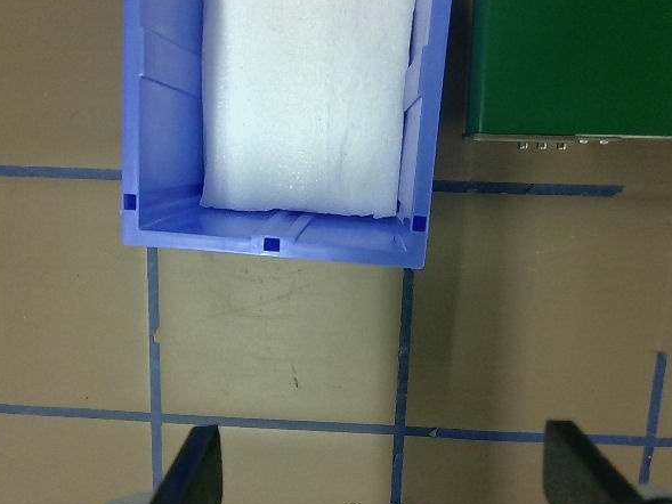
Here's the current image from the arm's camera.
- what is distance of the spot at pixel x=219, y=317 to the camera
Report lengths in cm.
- around 50.4 centimeters
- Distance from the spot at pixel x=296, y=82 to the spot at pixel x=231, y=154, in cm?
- around 8.0 centimeters
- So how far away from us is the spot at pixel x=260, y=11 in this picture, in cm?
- around 42.3 centimeters
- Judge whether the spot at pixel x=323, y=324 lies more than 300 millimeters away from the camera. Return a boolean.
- true
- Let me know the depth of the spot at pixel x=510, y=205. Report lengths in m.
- around 0.473 meters
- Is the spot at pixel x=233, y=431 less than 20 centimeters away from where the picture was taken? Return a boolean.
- false
